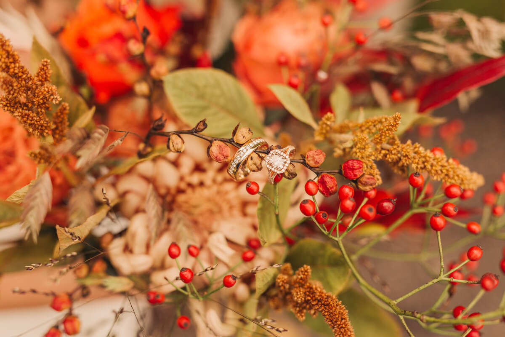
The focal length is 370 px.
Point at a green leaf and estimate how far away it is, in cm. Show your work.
Position in the image: (211, 100)
Edge pixels: (163, 79), (262, 124)
Apparent size = √((262 − 163)² + (124 − 79)²) = 109 px
Physical size ≈ 4.9 cm
Distance from the camera = focal length × physical size ÷ apparent size = 370 × 4.9 ÷ 109 = 16.6 cm
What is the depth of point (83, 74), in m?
0.202
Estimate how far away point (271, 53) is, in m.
0.209
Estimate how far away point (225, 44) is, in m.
0.241
